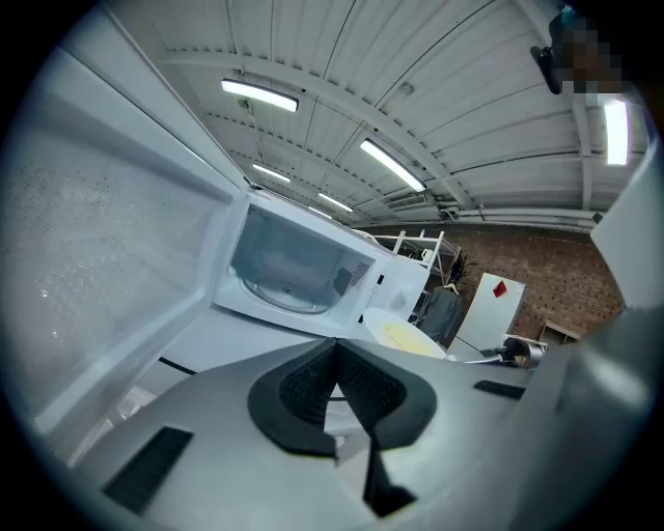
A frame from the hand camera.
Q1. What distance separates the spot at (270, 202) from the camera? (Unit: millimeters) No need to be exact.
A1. 252

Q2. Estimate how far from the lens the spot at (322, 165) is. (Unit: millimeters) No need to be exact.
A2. 3134

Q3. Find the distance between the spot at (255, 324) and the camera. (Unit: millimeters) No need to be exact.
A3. 292

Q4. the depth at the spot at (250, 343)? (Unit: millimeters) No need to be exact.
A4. 238

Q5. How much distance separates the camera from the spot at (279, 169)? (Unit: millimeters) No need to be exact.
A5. 3853

